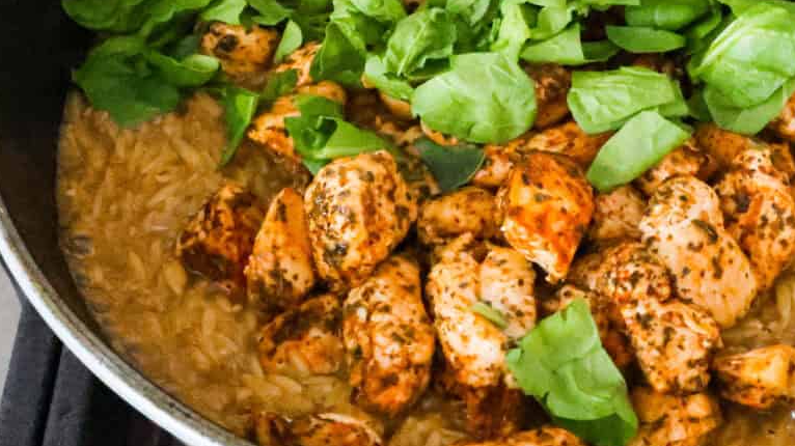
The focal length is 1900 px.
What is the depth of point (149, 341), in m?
0.457
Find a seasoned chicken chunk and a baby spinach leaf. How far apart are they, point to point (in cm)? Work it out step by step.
Seasoned chicken chunk: pixel (482, 325), depth ≈ 44.1 cm
Baby spinach leaf: pixel (575, 377), depth ≈ 43.5 cm
Difference in the image plane ≈ 2.5 cm
Depth difference = 44.1 − 43.5 = 0.6 cm
Distance = √(difference in the image plane² + depth difference²) = √(2.5² + 0.6²) = 2.6 cm
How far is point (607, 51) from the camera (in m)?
0.486
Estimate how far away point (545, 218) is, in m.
0.450
